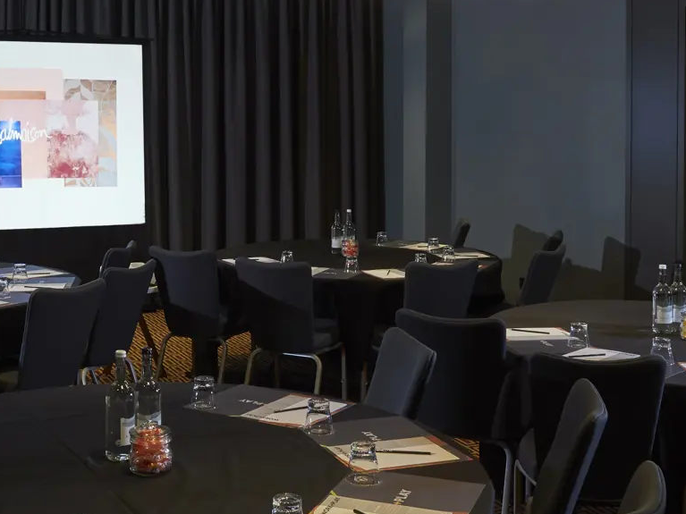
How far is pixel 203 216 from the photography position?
8827 mm

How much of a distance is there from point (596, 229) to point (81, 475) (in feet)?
19.2

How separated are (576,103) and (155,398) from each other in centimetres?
590

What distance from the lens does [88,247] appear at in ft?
27.0

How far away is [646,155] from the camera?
7013 mm

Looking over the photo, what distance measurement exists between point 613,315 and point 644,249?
2.71 meters

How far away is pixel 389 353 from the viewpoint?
3114 millimetres

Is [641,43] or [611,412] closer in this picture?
[611,412]

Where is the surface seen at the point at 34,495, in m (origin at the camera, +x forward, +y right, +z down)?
(2.03, -0.61, 0.47)

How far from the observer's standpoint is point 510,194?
829 cm

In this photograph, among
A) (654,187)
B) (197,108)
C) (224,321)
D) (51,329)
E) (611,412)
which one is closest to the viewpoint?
(611,412)

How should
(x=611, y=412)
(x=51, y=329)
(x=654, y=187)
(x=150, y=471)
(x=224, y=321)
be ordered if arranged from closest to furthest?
(x=150, y=471)
(x=611, y=412)
(x=51, y=329)
(x=224, y=321)
(x=654, y=187)

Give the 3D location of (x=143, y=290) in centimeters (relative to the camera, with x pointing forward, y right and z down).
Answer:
(484, -93, 15)

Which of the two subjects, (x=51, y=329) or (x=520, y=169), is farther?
(x=520, y=169)

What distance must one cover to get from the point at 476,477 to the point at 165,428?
66 cm

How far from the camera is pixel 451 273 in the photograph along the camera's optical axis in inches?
199

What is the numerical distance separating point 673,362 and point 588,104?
4301mm

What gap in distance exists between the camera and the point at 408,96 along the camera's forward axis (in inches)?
353

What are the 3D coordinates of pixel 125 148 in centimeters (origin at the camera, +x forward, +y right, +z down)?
(844, -177, -89)

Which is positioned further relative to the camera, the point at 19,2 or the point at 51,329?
the point at 19,2

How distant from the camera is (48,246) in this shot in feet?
26.4

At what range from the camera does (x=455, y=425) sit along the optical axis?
3699 millimetres

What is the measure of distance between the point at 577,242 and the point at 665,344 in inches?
156
